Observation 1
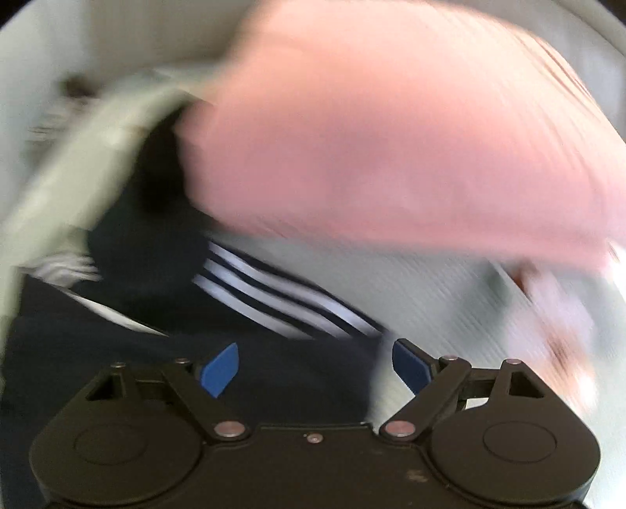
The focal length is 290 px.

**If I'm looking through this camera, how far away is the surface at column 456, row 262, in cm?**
30.6cm

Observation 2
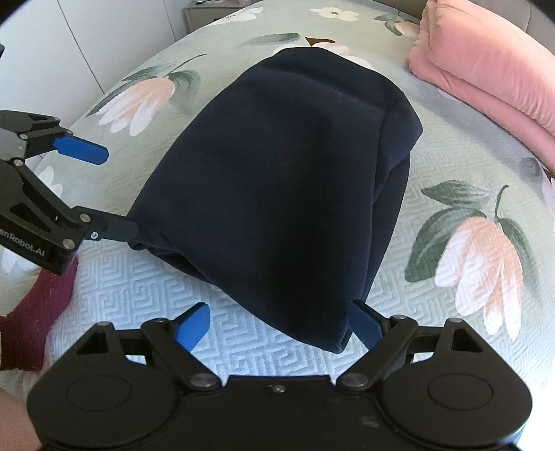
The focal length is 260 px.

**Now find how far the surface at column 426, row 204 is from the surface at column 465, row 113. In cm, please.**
24.2cm

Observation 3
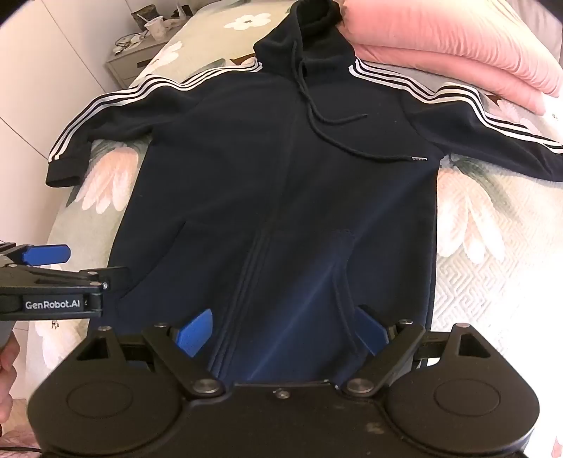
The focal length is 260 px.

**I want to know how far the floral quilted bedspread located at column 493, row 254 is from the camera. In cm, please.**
29.4cm

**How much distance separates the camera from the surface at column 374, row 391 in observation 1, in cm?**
24.2cm

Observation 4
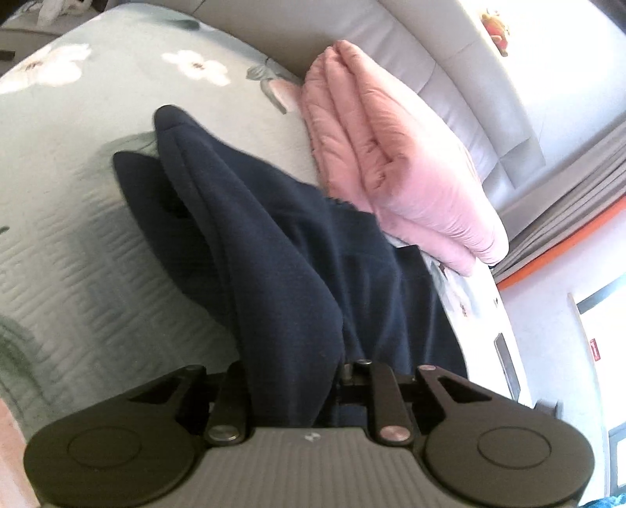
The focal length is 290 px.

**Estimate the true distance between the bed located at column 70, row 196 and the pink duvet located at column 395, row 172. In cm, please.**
40.2cm

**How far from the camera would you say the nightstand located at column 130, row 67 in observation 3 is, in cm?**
93.5cm

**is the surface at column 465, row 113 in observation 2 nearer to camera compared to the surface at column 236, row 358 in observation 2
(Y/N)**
N

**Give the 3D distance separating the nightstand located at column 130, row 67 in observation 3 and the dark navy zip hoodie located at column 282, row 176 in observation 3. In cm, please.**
127.3cm

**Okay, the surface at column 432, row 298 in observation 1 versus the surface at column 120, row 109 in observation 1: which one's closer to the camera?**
the surface at column 432, row 298 in observation 1

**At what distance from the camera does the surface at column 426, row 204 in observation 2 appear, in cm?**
24.2cm

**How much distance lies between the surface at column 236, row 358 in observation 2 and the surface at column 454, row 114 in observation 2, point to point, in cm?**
44.7cm

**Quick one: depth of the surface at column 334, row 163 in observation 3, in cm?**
37.6cm

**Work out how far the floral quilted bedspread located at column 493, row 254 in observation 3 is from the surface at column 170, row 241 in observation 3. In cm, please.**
47.9cm

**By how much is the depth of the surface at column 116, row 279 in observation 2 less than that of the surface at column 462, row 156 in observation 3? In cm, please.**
14.7cm

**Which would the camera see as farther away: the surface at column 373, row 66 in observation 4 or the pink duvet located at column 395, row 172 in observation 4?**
the surface at column 373, row 66 in observation 4

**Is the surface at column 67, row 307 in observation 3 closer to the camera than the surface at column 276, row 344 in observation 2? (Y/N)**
Y

